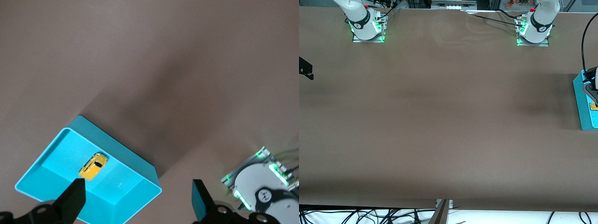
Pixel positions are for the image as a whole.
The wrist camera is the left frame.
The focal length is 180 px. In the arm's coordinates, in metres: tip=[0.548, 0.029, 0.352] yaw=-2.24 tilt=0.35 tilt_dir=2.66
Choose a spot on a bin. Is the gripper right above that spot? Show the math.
Bin: pixel (136, 161)
Where the gripper would land: (137, 82)
Gap right in the picture ≈ -0.016 m
Gap up in the picture ≈ -0.223 m
Picture right, in the arm's axes = (cos(yaw), sin(yaw)) = (cos(-2.24), sin(-2.24)) = (-0.620, -0.784)
Picture up, in the arm's axes = (-sin(yaw), cos(yaw)) = (0.784, -0.620)
Move = gap right · picture right + gap up · picture up = -0.016 · (-0.620, -0.784) + (-0.223) · (0.784, -0.620) = (-0.165, 0.151) m
New position = tip + move = (0.548, 0.029) + (-0.165, 0.151) = (0.383, 0.180) m
Length of the move = √((-0.165)² + 0.151²) = 0.224 m
Lined up (within 0.02 m)? 0.224 ≥ 0.02, so no
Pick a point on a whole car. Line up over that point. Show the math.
Whole car: pixel (93, 166)
Where the gripper would land: (137, 82)
Gap right in the picture ≈ -0.142 m
Gap up in the picture ≈ -0.235 m
Picture right, in the arm's axes = (cos(yaw), sin(yaw)) = (cos(-2.24), sin(-2.24)) = (-0.620, -0.784)
Picture up, in the arm's axes = (-sin(yaw), cos(yaw)) = (0.784, -0.620)
Move = gap right · picture right + gap up · picture up = -0.142 · (-0.620, -0.784) + (-0.235) · (0.784, -0.620) = (-0.096, 0.257) m
New position = tip + move = (0.548, 0.029) + (-0.096, 0.257) = (0.452, 0.286) m
Length of the move = √((-0.096)² + 0.257²) = 0.274 m
Already lined up (within 0.02 m)? 0.274 ≥ 0.02, so no
